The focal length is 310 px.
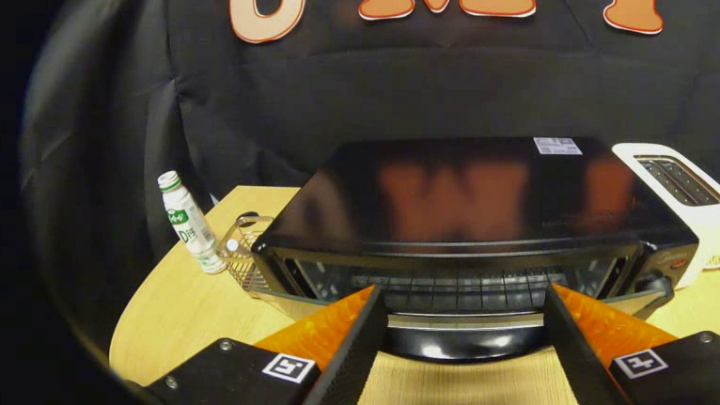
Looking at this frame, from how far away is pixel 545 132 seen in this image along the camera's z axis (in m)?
0.525

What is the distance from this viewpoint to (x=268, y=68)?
0.671 meters

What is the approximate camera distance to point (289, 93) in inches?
27.23

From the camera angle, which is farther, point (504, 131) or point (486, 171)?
point (504, 131)

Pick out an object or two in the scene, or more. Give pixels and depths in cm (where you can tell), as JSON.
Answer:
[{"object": "wooden table", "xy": [170, 318]}, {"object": "black toaster oven", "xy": [472, 194], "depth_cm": 20.8}, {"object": "white slot toaster", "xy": [689, 196], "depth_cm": 19.3}, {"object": "green cap", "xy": [169, 181]}, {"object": "wire rack", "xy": [453, 282]}, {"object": "wire basket", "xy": [244, 254]}]

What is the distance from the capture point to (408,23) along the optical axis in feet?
1.618

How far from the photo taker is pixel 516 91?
1.641 ft

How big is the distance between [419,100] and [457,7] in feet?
0.756

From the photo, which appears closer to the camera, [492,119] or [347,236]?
[347,236]

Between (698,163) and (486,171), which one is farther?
(698,163)

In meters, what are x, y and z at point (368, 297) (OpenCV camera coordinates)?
(0.002, 0.054, 0.149)

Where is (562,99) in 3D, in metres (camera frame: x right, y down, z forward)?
(0.384, -0.232, 0.472)

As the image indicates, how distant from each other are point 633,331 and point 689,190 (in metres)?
0.308

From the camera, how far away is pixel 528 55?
449 mm

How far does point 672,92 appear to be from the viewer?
1.150 feet

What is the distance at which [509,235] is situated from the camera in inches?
6.49

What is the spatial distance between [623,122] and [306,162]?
772mm

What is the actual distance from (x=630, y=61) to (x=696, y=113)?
9.52 inches
